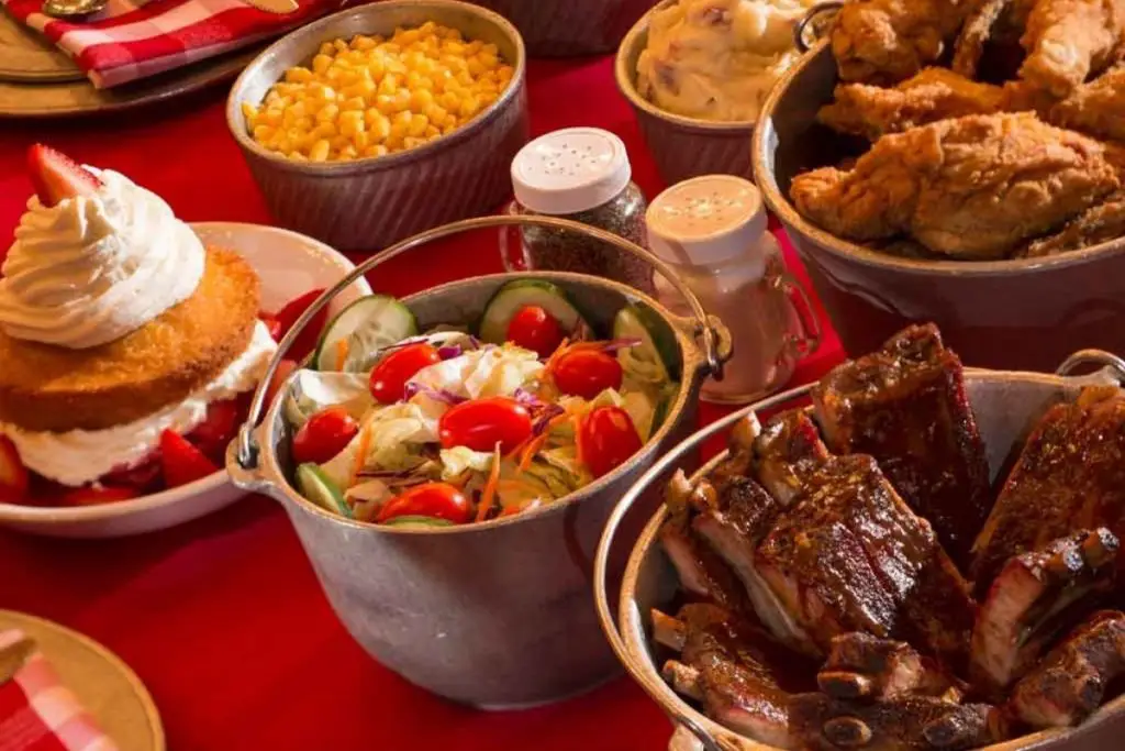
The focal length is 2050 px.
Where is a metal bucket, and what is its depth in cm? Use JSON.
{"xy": [487, 567], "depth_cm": 65.9}
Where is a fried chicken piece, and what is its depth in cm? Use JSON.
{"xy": [909, 103], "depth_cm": 72.7}
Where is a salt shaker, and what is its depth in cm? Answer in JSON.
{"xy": [734, 280], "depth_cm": 78.6}
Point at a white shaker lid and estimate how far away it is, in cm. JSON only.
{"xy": [570, 172], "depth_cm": 82.3}
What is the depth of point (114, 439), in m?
0.847
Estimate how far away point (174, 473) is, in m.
0.833
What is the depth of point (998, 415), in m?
0.624
